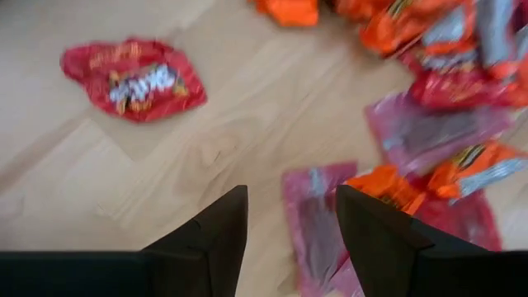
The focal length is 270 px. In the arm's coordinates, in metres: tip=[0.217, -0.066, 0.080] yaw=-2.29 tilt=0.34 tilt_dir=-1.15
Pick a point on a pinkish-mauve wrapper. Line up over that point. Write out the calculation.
Pinkish-mauve wrapper: at (311, 223)
Where the gripper would land: (261, 171)
Error right in the picture: about 0.038 m
Error up in the picture: about -0.041 m
Picture right, in the arm's axes = (cos(yaw), sin(yaw)) = (cos(-2.29), sin(-2.29)) = (-0.659, -0.752)
Picture up, in the arm's axes = (-sin(yaw), cos(yaw)) = (0.752, -0.659)
Move = error right * picture right + error up * picture up = 0.038 * (-0.659, -0.752) + (-0.041) * (0.752, -0.659) = (-0.056, -0.002) m
New position = tip + move = (0.217, -0.066) + (-0.056, -0.002) = (0.161, -0.068) m
Distance to move = sqrt((-0.056)^2 + (-0.002)^2) = 0.056 m
Already lined up (within 0.02 m)? 0.056 >= 0.02, so no
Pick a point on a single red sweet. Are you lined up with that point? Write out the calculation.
Single red sweet: at (136, 78)
Where the gripper would land: (261, 171)
Error right in the picture: about -0.085 m
Error up in the picture: about 0.065 m
Picture right, in the arm's axes = (cos(yaw), sin(yaw)) = (cos(-2.29), sin(-2.29)) = (-0.659, -0.752)
Picture up, in the arm's axes = (-sin(yaw), cos(yaw)) = (0.752, -0.659)
Move = error right * picture right + error up * picture up = -0.085 * (-0.659, -0.752) + 0.065 * (0.752, -0.659) = (0.105, 0.021) m
New position = tip + move = (0.217, -0.066) + (0.105, 0.021) = (0.322, -0.045) m
Distance to move = sqrt(0.105^2 + 0.021^2) = 0.107 m
Lined up (within 0.02 m)? 0.107 >= 0.02, so no
